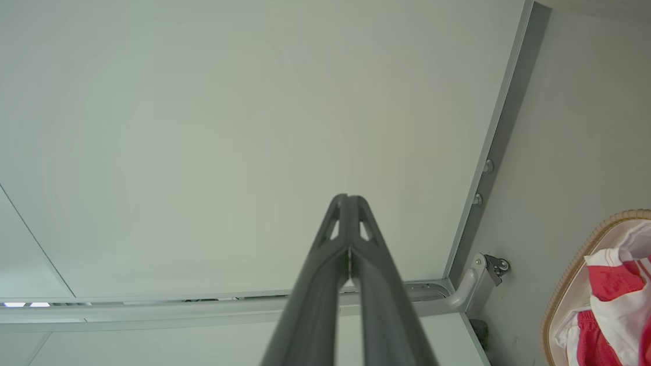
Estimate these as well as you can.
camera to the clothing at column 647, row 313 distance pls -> Around 27.8cm.
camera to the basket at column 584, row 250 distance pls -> Around 34.3cm.
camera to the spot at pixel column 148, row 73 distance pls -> Around 57.7cm.
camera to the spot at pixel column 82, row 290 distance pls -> Around 88.7cm.
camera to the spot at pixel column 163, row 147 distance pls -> Around 65.7cm.
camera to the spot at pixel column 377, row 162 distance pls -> Around 69.7cm.
